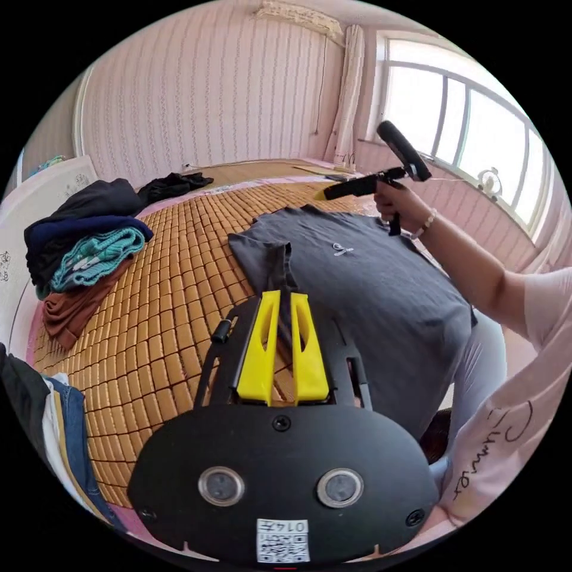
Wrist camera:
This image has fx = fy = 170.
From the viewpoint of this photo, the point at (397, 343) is 21.2 centimetres away.
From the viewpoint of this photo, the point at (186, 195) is 61.6 centimetres away.
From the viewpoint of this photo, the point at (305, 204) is 49.0 centimetres away.
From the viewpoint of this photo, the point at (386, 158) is 128.9 centimetres away.
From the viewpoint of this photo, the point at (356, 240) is 39.7 centimetres away.
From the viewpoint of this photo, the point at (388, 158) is 127.2 centimetres away.
